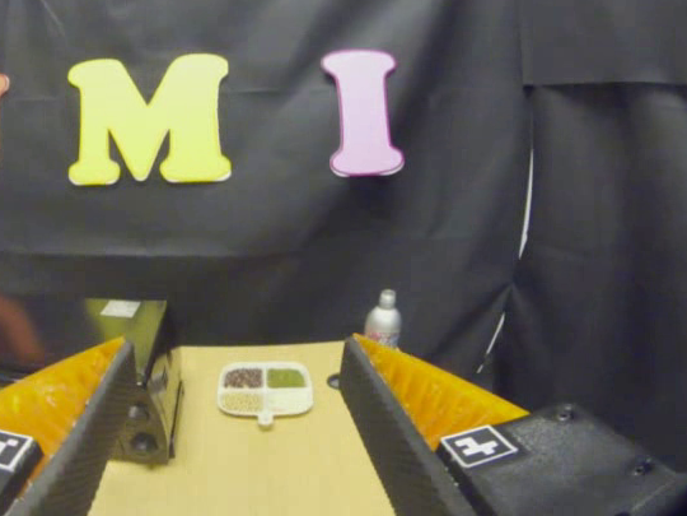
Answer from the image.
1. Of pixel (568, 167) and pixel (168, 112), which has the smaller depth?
pixel (168, 112)
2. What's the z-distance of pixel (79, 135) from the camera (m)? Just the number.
0.677
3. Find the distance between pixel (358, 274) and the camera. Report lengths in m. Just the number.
0.959
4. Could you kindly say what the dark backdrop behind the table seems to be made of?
Black fabric
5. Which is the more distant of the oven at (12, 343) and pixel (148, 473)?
pixel (148, 473)
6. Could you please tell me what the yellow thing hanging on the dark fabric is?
It is a large yellow letter M.
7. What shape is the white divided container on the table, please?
Rectangular with rounded corners
